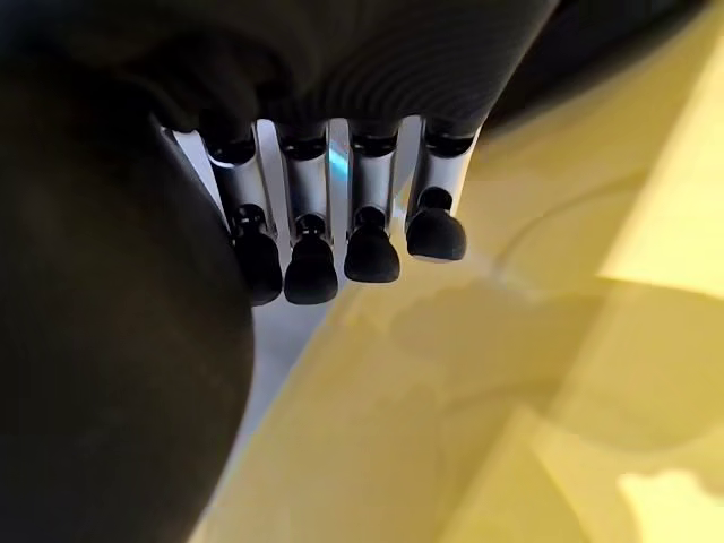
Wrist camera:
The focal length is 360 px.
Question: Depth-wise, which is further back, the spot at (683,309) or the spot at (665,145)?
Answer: Of the spot at (683,309) and the spot at (665,145), the one farther from the camera is the spot at (665,145).

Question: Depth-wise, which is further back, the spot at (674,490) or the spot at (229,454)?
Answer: Of the spot at (674,490) and the spot at (229,454), the one farther from the camera is the spot at (674,490).

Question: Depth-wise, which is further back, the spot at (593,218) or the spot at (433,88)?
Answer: Of the spot at (593,218) and the spot at (433,88), the one farther from the camera is the spot at (593,218).

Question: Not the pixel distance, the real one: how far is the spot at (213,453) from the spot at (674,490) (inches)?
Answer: The actual distance between the spot at (213,453) and the spot at (674,490) is close to 6.4 inches.

